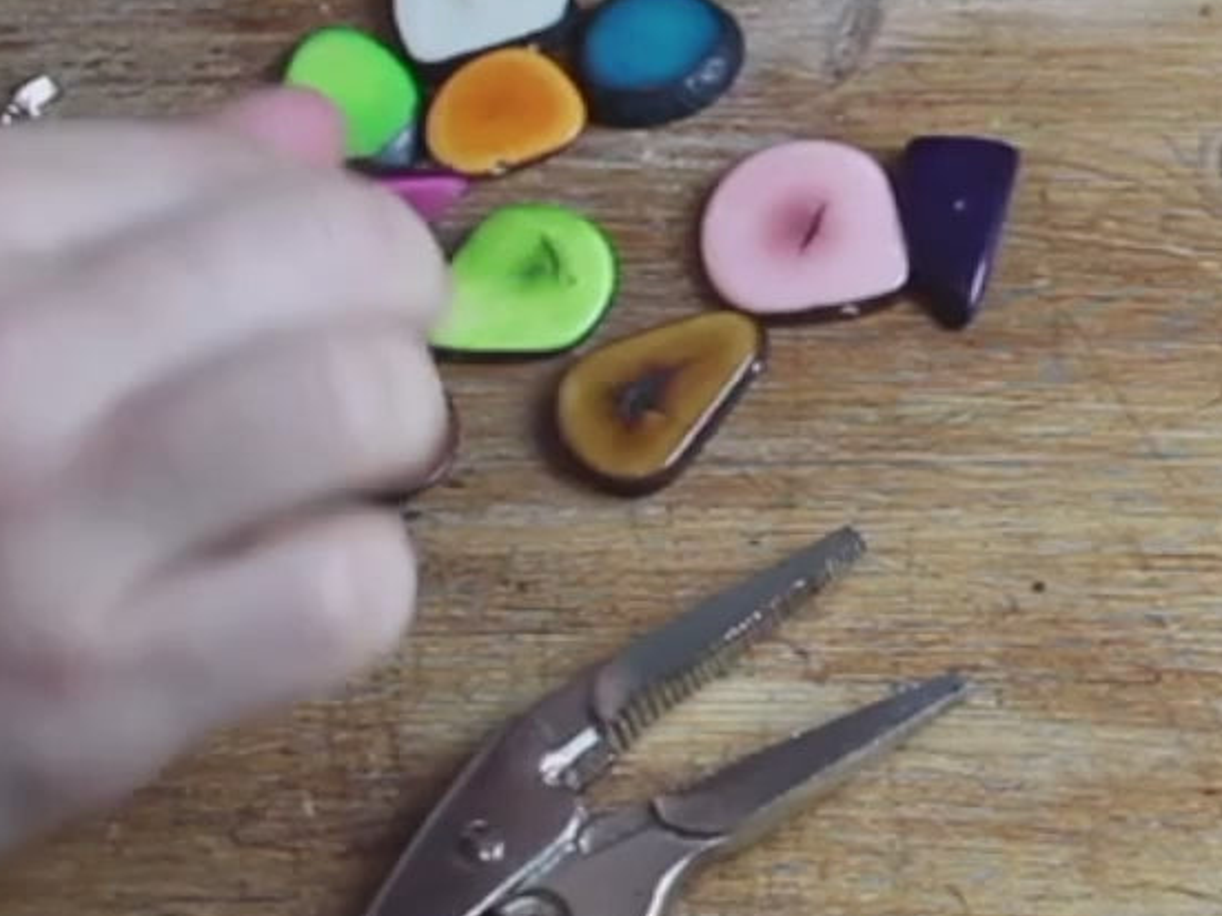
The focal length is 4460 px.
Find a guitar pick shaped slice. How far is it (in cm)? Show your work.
Position in the image: (806, 231)
Edges: (701, 231), (901, 231)
Size in the image = 901 - 701 = 200 px
Physical size ~ 2.8 cm
Depth = focal length * physical size / size in the image = 4460 * 2.8 / 200 = 62.4 cm
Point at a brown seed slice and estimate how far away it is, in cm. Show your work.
Position in the image: (655, 398)
Edges: (571, 460), (759, 324)
Size in the image = sqrt((759 - 571)**2 + (460 - 324)**2) = 232 px
Physical size ~ 3.2 cm
Depth = focal length * physical size / size in the image = 4460 * 3.2 / 232 = 61.5 cm
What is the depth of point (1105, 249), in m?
0.628
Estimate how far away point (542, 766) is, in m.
0.586
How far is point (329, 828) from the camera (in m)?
0.594
